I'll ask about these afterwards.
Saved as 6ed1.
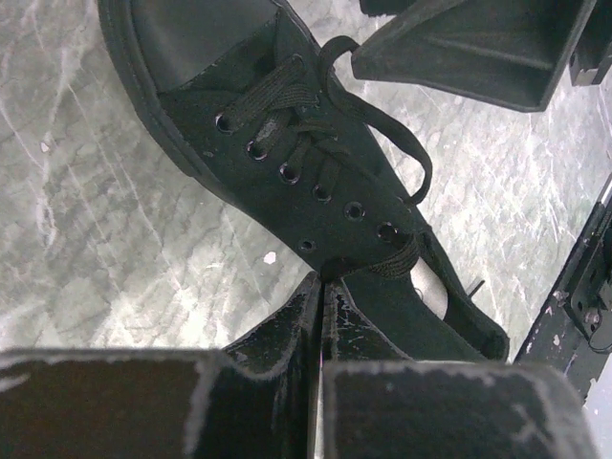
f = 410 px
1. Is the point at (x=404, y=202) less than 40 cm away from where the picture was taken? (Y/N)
Y
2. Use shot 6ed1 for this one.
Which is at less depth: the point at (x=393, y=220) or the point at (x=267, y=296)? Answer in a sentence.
The point at (x=393, y=220) is nearer.
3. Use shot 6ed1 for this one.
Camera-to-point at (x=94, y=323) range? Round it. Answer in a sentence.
It's 19 cm away.
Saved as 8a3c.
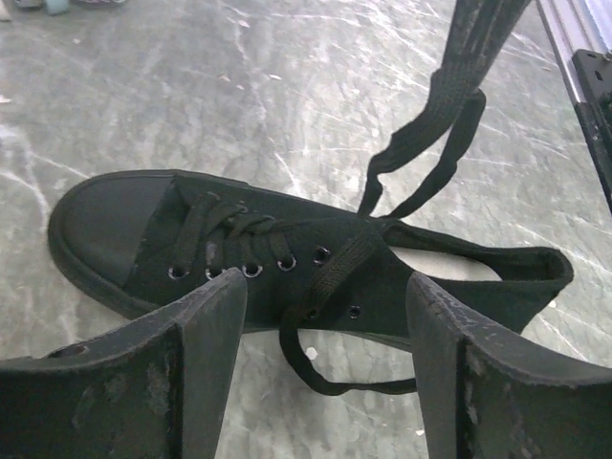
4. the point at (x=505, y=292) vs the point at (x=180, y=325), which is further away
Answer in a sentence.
The point at (x=505, y=292) is deeper.
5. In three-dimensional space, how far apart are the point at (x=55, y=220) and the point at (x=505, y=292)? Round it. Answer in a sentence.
That's roughly 21 cm.
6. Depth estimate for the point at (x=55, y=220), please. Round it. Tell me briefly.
About 20 cm.
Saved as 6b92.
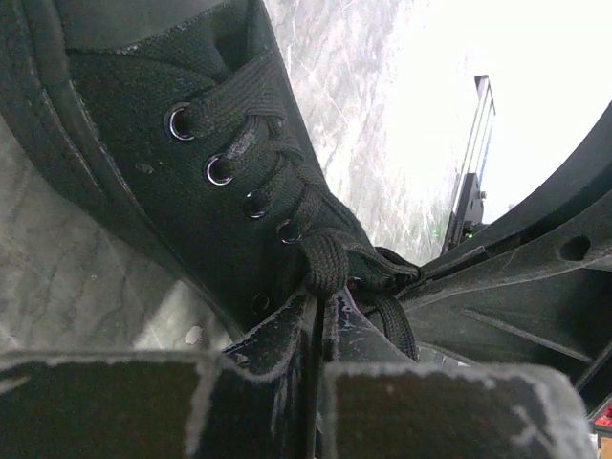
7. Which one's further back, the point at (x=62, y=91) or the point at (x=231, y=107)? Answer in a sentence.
The point at (x=231, y=107) is the more distant one.
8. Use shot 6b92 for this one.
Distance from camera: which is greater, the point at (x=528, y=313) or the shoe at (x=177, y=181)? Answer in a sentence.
The point at (x=528, y=313) is further away.
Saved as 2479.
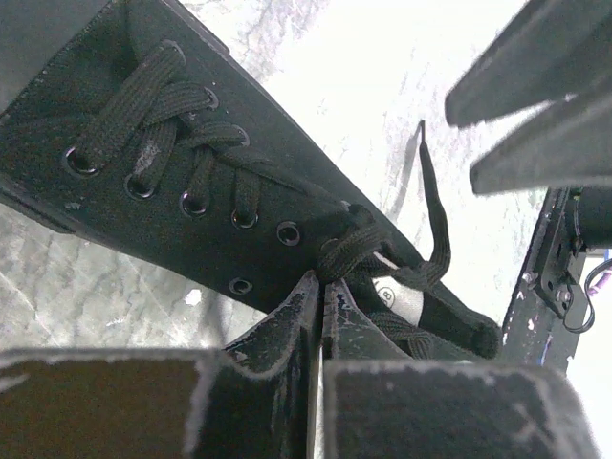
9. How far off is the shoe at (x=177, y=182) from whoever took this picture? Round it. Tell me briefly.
Approximately 13 cm.
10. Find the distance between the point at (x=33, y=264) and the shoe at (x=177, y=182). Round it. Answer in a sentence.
I'd say 6 cm.
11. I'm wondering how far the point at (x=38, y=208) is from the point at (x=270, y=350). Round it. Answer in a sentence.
They're about 9 cm apart.
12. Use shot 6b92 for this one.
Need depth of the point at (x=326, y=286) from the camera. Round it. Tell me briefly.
Close to 12 cm.
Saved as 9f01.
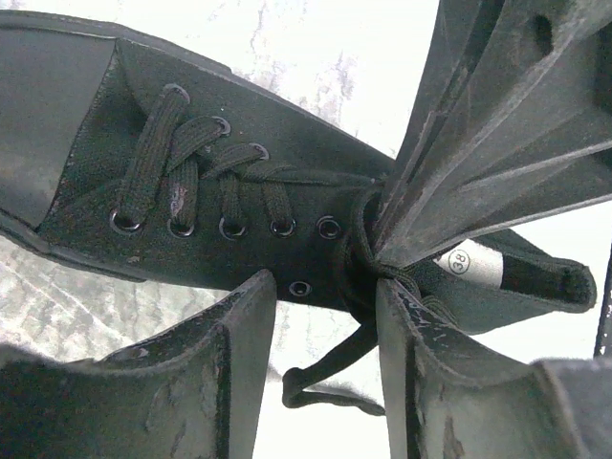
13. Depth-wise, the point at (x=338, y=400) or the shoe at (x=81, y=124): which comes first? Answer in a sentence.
That's the shoe at (x=81, y=124).
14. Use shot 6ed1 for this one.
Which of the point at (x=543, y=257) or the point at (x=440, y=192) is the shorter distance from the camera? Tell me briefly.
Going with the point at (x=440, y=192).
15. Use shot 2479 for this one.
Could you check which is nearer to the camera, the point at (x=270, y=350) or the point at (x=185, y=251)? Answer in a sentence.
The nearer one is the point at (x=270, y=350).
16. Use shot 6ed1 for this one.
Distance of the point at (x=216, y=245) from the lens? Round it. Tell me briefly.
Looks like 21 cm.
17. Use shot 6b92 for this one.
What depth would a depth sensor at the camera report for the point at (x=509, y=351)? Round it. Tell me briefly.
Estimated at 15 cm.
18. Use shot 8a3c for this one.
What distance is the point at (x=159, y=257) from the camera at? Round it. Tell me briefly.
Approximately 19 cm.
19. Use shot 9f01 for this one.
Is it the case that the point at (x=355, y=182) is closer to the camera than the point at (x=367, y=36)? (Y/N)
Y
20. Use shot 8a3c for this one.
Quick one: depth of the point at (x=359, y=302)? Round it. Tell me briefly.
About 19 cm from the camera.
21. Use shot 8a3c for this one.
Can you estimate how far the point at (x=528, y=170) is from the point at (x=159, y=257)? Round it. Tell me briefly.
Around 28 cm.
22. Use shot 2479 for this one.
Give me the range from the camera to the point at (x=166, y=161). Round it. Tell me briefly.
13 cm.
